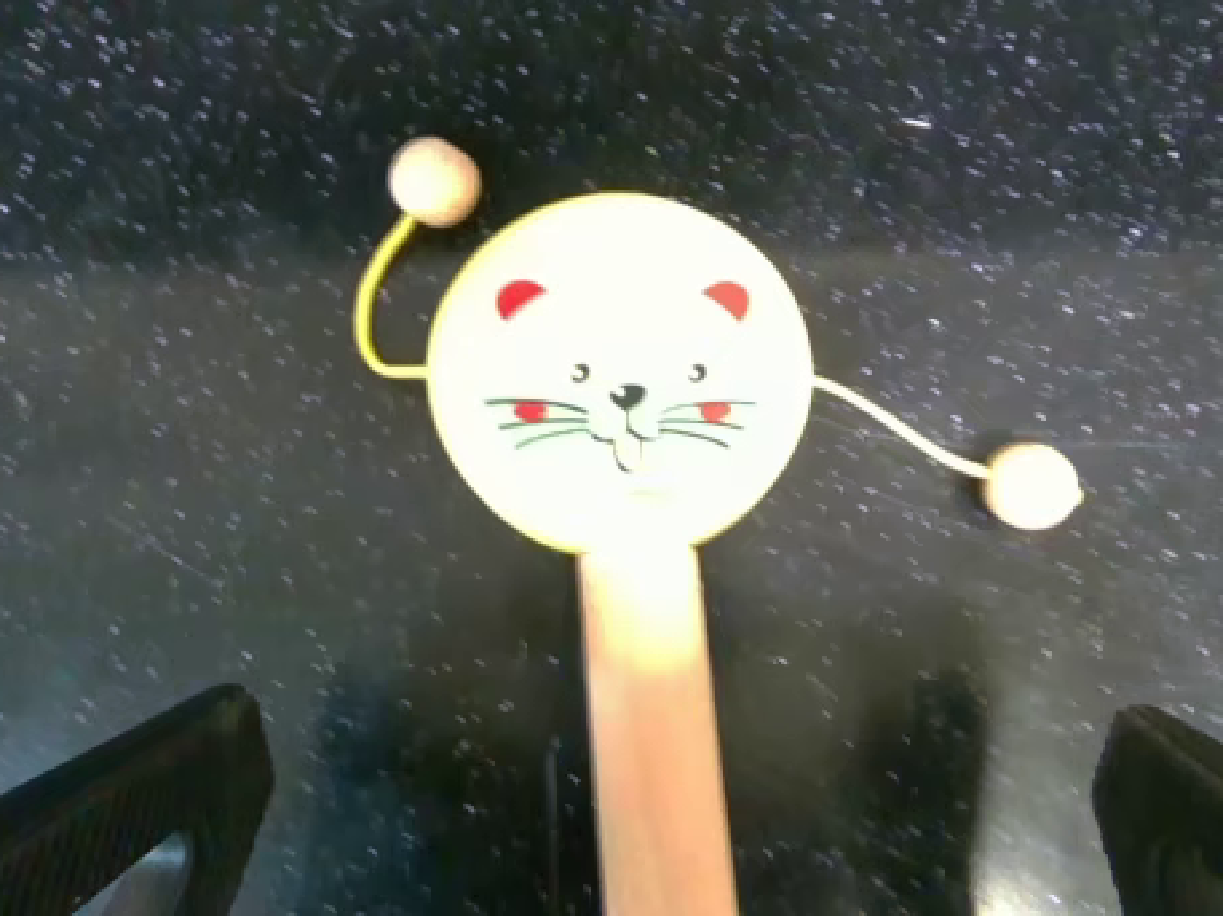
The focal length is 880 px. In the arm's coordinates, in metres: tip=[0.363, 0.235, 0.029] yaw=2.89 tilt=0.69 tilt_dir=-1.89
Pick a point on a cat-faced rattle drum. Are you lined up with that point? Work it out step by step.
Cat-faced rattle drum: pixel (622, 395)
Spot straight below the gripper: (685, 711)
Gap right in the image ≈ -0.008 m
Gap up in the image ≈ 0.036 m
Image right, in the arm's axes = (cos(yaw), sin(yaw)) = (cos(2.89), sin(2.89)) = (-0.969, 0.249)
Image up, in the arm's axes = (-sin(yaw), cos(yaw)) = (-0.249, -0.969)
Move = gap right × image right + gap up × image up = -0.008 × (-0.969, 0.249) + 0.036 × (-0.249, -0.969) = (-0.001, -0.037) m
Target = tip + move = (0.363, 0.235) + (-0.001, -0.037) = (0.362, 0.198) m
Length of the move = √((-0.001)² + (-0.037)²) = 0.037 m
Lined up (within 0.02 m)? 0.037 ≥ 0.02, so no
